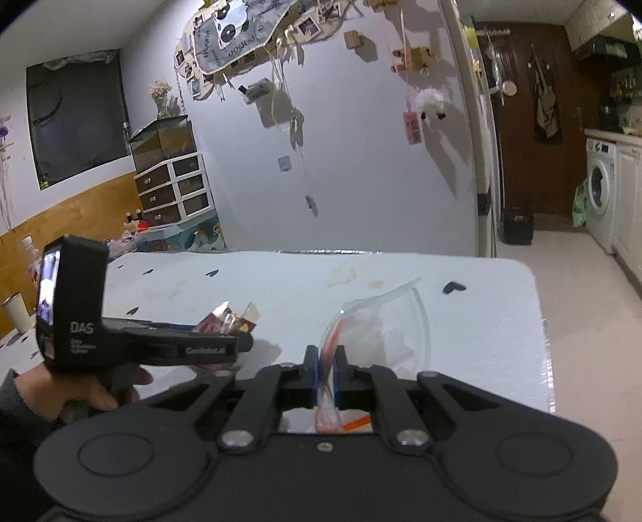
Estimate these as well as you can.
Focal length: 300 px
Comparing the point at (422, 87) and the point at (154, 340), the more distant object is the point at (422, 87).
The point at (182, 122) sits 45.4 inches from the camera.
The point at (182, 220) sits 47.3 inches from the camera.
